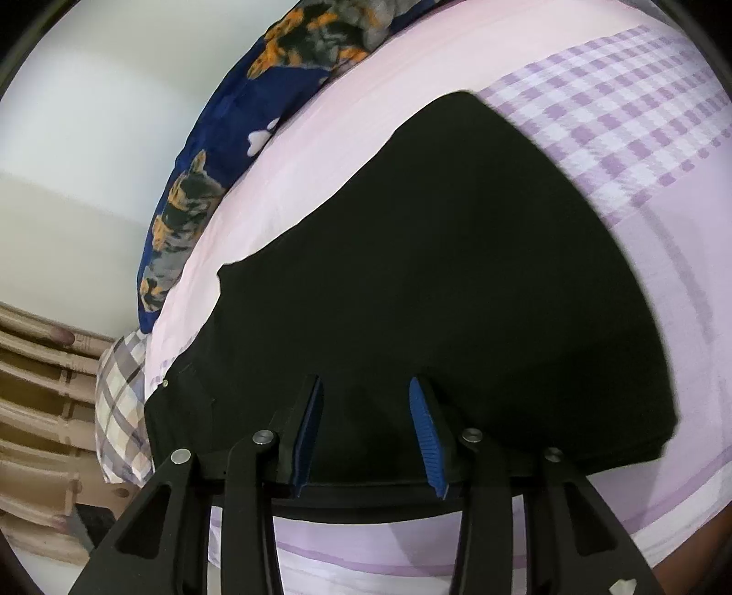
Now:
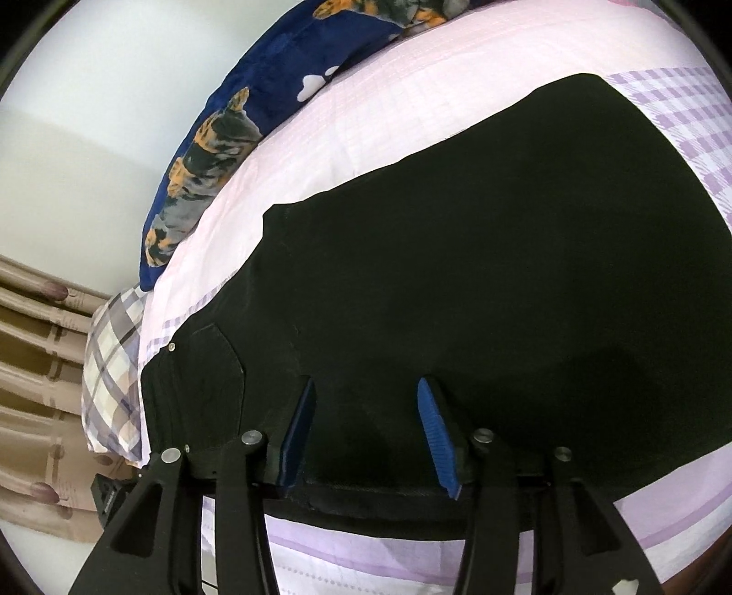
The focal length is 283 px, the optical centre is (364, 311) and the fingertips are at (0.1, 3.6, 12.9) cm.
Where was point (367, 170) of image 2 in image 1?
[292, 224]
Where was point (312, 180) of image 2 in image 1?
[255, 239]
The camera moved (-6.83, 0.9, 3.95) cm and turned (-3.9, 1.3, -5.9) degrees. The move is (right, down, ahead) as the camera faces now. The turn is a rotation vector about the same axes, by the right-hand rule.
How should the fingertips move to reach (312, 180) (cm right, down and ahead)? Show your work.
Same point in image 1: (255, 239)
Lens distortion: too large to triangulate
Depth by eye ≈ 24.2 cm
Right of the camera ≈ -4.9 cm
Down from the camera ≈ -12.3 cm
From the fingertips = (right, down, depth) - fingertips = (-4.9, -12.3, 24.2) - (0.1, 3.6, 12.9) = (-5.0, -15.9, 11.3) cm
Between the fingers? no
